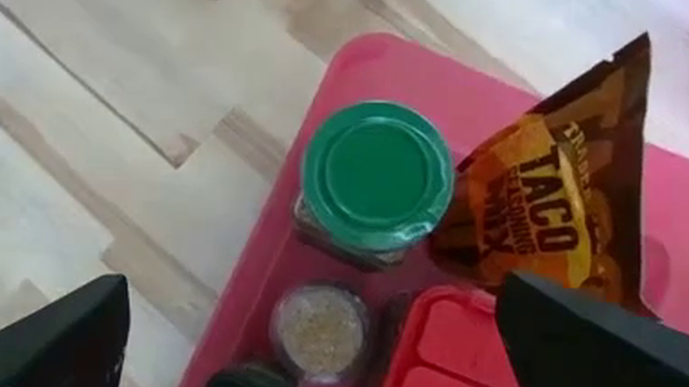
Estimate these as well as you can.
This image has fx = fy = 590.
Q: Turn the picture a quarter turn counterclockwise: would the green-lidded jar be above or below the taco packet near 554,191?
A) below
B) above
A: A) below
Q: To slide the taco packet near 554,191 toward the green-lidded jar, which way should I push it, right or left, from the camera's view?
A) right
B) left
A: B) left
